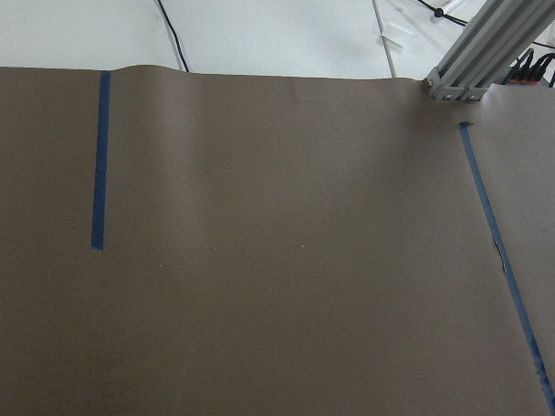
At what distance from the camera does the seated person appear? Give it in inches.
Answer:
Not in this picture
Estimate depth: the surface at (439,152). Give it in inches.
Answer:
18.9
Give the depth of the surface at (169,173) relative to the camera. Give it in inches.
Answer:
16.0
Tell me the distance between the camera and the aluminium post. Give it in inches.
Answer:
17.6
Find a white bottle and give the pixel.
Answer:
Not in the image
